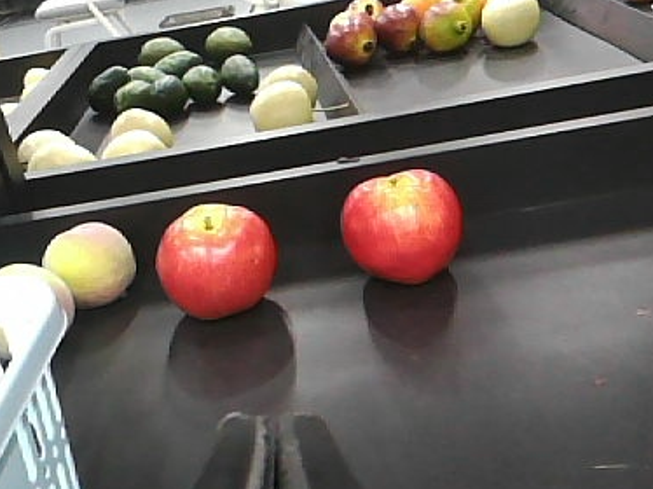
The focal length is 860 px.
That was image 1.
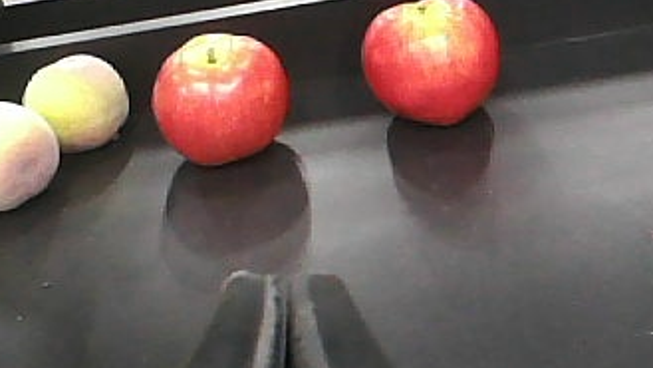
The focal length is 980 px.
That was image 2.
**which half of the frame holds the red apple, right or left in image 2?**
left

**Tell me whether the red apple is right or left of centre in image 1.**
left

